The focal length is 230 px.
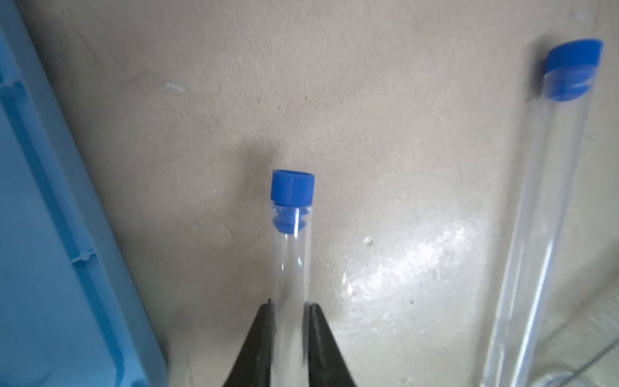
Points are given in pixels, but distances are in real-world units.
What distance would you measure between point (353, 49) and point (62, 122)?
0.14 meters

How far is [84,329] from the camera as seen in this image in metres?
0.10

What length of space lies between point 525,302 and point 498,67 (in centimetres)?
10.7

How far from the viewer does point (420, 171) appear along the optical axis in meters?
0.11

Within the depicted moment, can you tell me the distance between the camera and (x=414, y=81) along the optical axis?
10.9 centimetres

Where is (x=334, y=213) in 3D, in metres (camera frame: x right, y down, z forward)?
(0.011, 0.009, 0.112)

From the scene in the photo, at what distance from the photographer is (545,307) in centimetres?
12.5

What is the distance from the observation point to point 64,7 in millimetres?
94

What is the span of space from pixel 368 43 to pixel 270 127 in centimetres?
5.8

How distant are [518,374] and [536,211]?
3.00 inches

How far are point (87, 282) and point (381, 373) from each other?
14.7 cm

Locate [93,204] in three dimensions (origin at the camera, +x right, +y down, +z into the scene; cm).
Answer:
(-9.7, 0.5, 9.6)

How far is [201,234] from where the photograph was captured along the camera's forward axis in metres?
0.11

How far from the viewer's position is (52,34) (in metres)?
0.09

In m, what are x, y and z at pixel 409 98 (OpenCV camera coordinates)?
(0.046, -0.041, 0.110)

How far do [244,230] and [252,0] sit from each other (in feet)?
0.33

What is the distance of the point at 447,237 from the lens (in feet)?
0.39

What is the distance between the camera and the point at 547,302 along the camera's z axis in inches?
4.91
